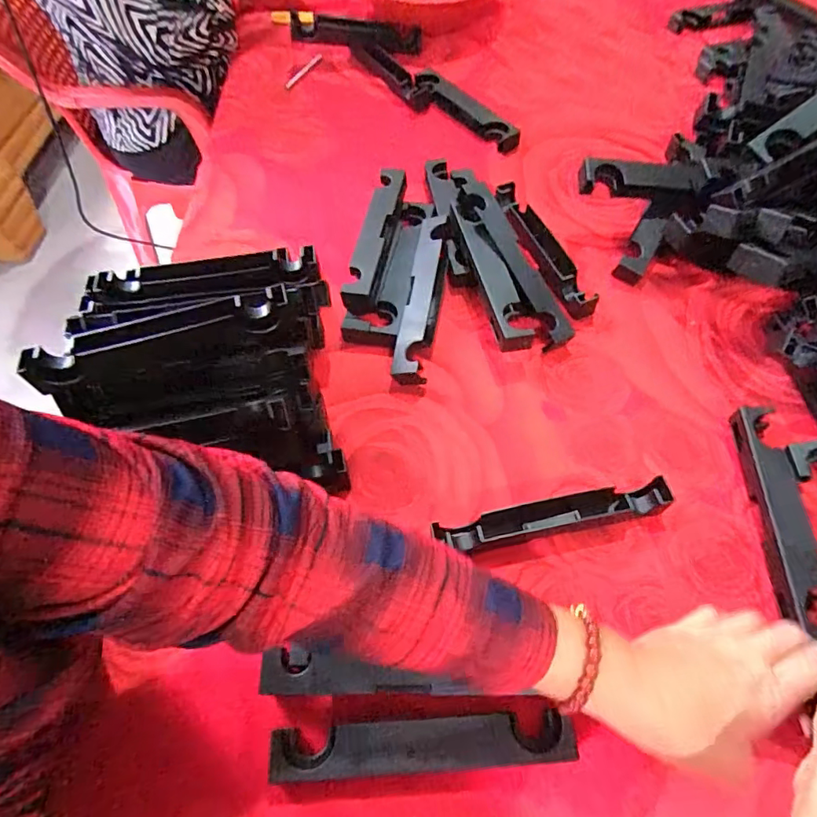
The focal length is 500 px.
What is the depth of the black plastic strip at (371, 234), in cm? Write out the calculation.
Endpoints: (393, 168), (355, 316)
Physical size ≈ 16.8 cm
Apparent size = √((393 - 355)² + (316 - 168)²) = 153 px
Depth = focal length × physical size / apparent size = 500 × 16.8 / 153 = 54.9 cm
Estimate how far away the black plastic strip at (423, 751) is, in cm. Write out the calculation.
Endpoints: (269, 756), (575, 733)
Physical size ≈ 20.2 cm
Apparent size = √((575 - 269)² + (756 - 733)²) = 307 px
Depth = focal length × physical size / apparent size = 500 × 20.2 / 307 = 32.9 cm
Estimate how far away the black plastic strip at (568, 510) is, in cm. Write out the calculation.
Endpoints: (439, 541), (670, 490)
Physical size ≈ 19.3 cm
Apparent size = √((670 - 439)² + (541 - 490)²) = 237 px
Depth = focal length × physical size / apparent size = 500 × 19.3 / 237 = 40.7 cm
